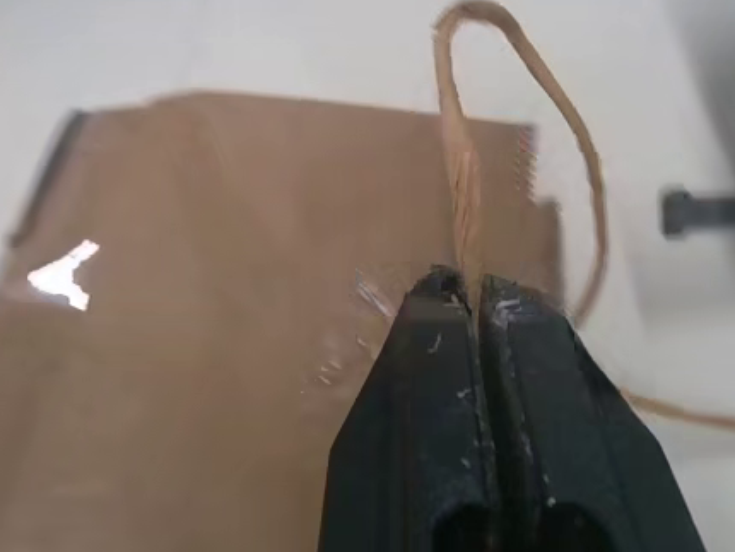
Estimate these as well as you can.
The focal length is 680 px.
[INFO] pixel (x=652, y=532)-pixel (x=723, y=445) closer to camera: pixel (x=652, y=532)
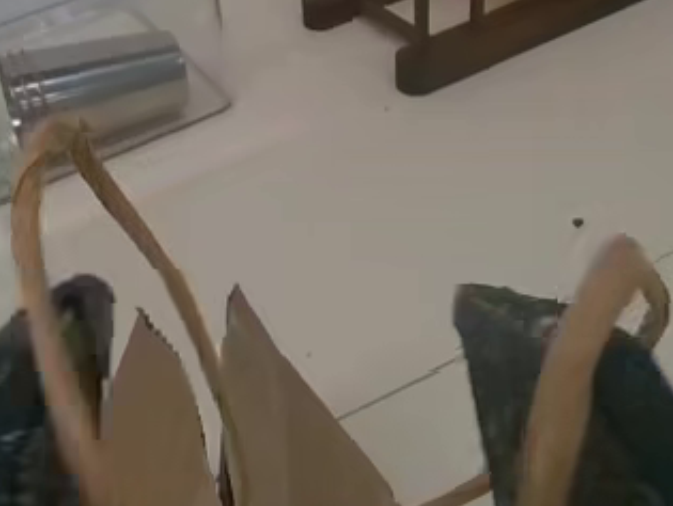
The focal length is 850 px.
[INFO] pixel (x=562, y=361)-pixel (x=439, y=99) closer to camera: pixel (x=562, y=361)
